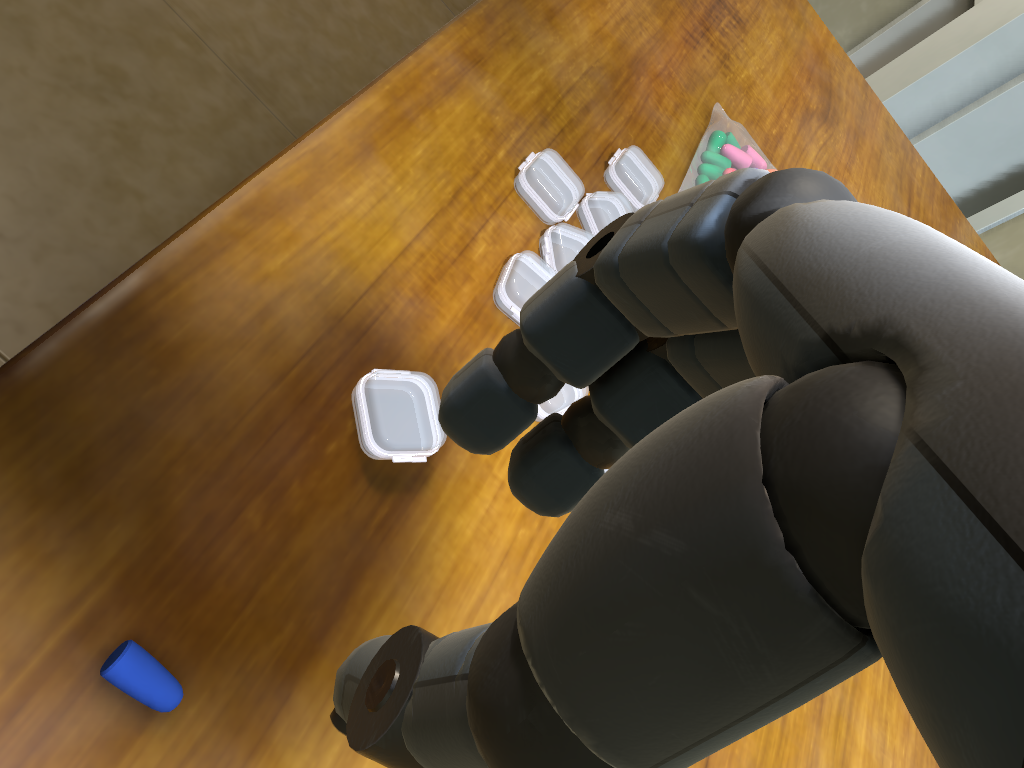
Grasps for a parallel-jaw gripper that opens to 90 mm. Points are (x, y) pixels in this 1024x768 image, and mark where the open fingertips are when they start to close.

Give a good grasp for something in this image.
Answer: [[104, 736], [173, 627]]

